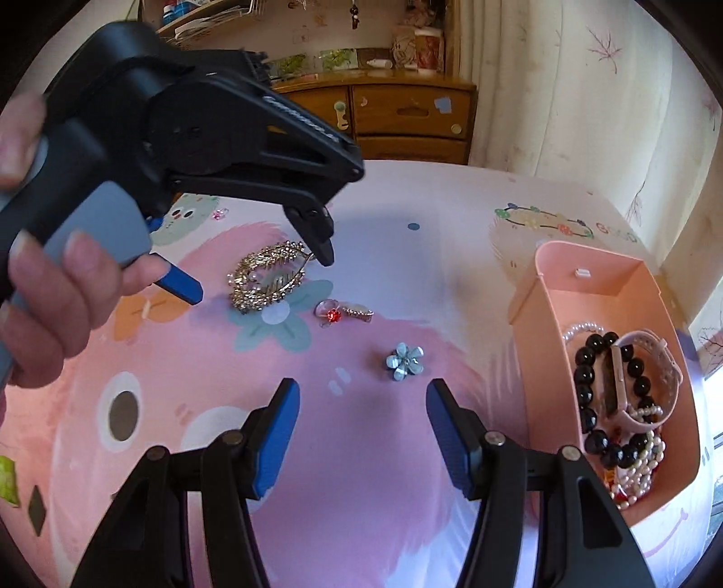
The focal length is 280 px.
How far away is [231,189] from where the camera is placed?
10.3 centimetres

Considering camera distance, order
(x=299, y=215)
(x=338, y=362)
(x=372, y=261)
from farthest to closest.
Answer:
(x=372, y=261) > (x=338, y=362) > (x=299, y=215)

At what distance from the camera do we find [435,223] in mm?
233

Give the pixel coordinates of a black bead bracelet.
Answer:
(587, 388)

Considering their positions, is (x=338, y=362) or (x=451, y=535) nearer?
(x=451, y=535)

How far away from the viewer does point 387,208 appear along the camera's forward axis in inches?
9.81

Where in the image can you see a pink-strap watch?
(651, 375)

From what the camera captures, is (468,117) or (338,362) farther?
(468,117)

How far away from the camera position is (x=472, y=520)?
10.2 centimetres

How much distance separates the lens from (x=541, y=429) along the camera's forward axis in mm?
113

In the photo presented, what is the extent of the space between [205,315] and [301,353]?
3.51 inches

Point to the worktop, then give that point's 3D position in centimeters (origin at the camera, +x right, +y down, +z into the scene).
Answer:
(406, 203), at (4.3, -10.5, 25.4)

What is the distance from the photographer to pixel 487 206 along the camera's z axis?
24.9 cm

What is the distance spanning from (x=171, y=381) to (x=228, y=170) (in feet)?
0.481

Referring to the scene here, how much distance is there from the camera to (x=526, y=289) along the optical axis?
143mm

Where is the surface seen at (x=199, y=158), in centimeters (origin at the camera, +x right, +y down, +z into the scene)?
(-6.3, -5.9, 8.1)

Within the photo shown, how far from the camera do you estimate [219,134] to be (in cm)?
7.5

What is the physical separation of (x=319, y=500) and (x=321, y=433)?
0.122 feet

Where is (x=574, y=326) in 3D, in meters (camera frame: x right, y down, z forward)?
(0.149, 0.011, 0.153)

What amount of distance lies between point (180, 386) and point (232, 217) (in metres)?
0.189
